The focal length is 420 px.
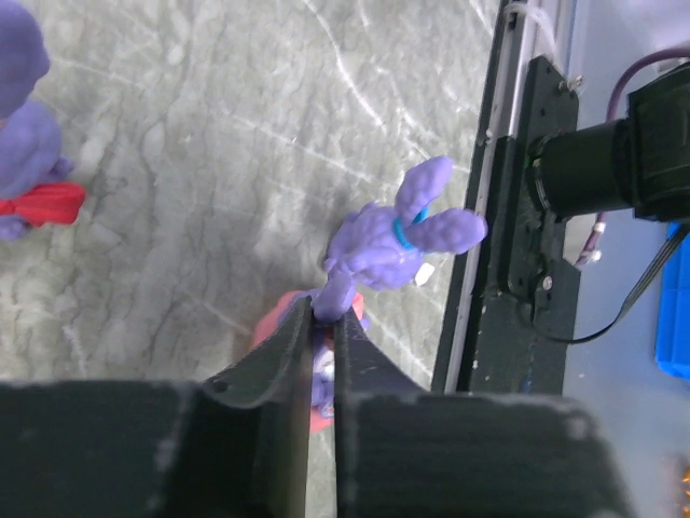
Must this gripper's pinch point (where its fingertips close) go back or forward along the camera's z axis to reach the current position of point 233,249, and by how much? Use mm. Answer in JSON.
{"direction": "forward", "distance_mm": 40}

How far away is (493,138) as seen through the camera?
321mm

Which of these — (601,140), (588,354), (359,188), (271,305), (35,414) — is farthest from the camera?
(588,354)

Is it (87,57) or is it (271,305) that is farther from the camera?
(271,305)

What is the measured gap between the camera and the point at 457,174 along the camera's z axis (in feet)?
0.931

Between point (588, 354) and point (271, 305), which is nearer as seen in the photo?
point (271, 305)

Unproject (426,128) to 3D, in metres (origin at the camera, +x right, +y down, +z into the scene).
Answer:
(0.053, -0.084, 0.268)

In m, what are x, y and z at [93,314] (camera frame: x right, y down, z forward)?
(-0.093, 0.020, 0.155)

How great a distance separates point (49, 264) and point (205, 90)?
0.096 m

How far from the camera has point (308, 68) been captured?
21.8 centimetres

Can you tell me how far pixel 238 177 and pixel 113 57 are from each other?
0.066m

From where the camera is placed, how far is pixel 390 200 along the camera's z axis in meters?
0.246

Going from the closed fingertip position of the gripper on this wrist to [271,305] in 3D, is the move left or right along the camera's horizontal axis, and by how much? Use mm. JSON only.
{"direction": "left", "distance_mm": 28}

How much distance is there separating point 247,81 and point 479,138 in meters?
0.188

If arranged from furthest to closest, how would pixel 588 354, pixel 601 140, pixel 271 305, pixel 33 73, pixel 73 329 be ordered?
pixel 588 354 → pixel 601 140 → pixel 271 305 → pixel 73 329 → pixel 33 73

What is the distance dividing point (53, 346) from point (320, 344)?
0.095 m

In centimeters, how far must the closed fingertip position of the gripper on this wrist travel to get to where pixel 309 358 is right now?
1.9

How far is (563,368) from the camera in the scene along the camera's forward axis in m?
0.342

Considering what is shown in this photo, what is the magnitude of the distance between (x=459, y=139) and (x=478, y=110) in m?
0.034

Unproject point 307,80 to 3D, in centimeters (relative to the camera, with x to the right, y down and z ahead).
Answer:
(-1.8, -9.3, 21.7)

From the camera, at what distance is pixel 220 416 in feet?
0.138

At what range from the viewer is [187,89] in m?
0.180

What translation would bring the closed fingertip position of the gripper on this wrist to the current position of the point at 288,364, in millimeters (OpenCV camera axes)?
(-6, 4, -59)

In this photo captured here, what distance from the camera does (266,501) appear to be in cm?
7.1

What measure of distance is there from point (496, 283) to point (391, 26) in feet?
0.597

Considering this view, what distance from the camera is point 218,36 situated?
19.0 cm

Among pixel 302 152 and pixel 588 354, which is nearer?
pixel 302 152
